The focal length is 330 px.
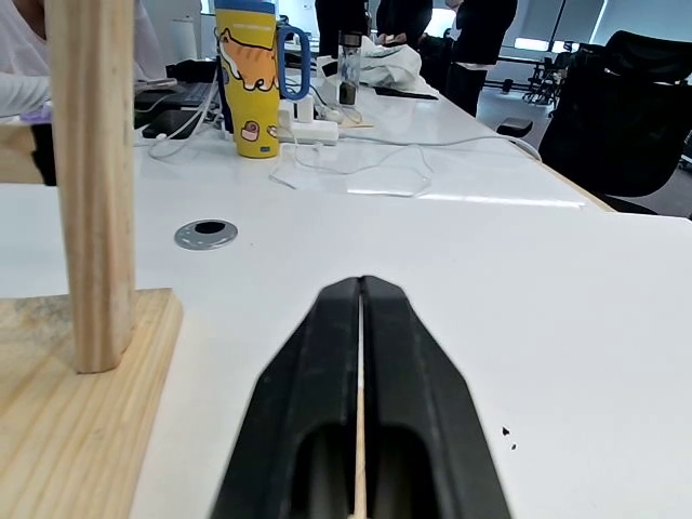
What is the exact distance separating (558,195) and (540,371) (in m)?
0.385

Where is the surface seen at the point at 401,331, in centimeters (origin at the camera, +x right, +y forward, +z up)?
(1.1, 7.2, -1.3)

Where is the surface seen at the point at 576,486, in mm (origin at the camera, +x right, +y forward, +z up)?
(113, 163, -106)

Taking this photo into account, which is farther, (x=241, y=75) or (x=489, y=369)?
(x=241, y=75)

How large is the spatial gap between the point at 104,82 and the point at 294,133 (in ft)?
1.763

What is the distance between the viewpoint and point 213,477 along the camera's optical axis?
0.155m

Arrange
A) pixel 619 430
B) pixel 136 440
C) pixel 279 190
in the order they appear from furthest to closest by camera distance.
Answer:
pixel 279 190 > pixel 619 430 > pixel 136 440

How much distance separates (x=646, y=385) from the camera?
0.217m

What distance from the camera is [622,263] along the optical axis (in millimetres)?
346

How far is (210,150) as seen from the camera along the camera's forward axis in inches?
22.24

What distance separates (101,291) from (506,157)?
27.90 inches

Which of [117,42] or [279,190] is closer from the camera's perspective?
[117,42]

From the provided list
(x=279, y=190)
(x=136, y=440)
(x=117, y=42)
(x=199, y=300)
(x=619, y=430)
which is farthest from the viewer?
(x=279, y=190)

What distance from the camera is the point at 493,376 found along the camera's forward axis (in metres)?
0.215

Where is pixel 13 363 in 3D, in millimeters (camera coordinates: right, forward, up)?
(-177, 169, -47)

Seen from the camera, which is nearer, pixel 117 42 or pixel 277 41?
pixel 117 42

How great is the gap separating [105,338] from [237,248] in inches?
6.64

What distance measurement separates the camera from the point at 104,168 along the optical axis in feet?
0.434

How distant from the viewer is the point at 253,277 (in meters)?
0.284

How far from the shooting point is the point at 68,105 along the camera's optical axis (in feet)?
0.393

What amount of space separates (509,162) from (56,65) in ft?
2.194

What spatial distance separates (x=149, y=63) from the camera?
101.9cm

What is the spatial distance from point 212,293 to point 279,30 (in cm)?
42.9
